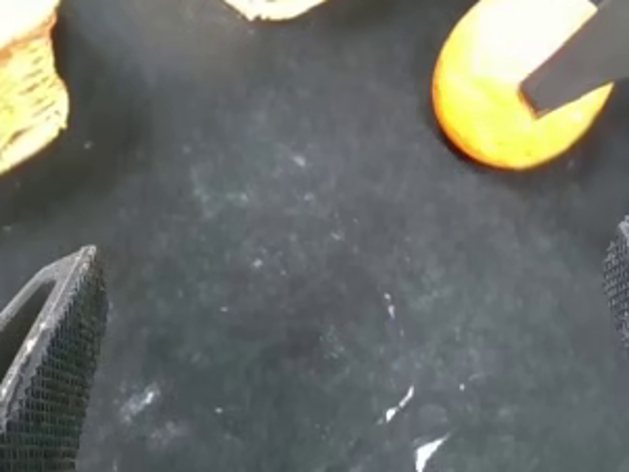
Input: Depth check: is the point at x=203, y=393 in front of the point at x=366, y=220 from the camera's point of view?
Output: yes
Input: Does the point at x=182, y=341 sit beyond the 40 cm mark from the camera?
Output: no
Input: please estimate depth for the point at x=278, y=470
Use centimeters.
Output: 23.1 cm
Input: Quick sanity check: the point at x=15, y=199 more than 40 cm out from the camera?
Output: no
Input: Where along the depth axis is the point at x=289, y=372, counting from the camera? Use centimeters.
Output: 25.0 cm
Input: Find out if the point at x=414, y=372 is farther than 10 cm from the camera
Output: yes
